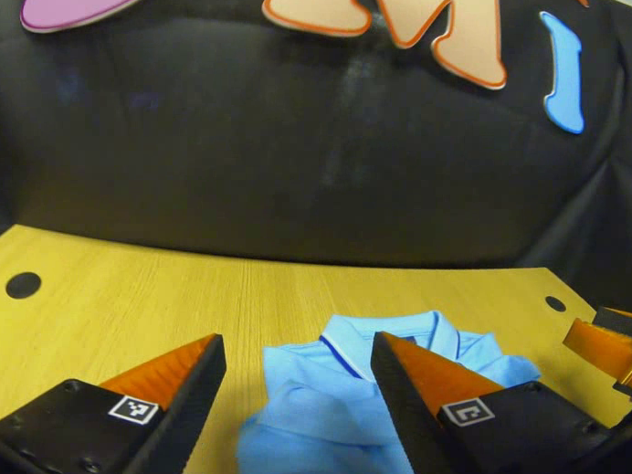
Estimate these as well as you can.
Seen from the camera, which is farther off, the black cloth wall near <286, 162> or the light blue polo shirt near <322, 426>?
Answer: the black cloth wall
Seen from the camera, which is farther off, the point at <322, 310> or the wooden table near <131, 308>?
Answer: the point at <322, 310>
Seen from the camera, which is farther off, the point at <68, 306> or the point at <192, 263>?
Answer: the point at <192, 263>
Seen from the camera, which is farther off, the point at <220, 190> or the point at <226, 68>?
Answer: the point at <220, 190>
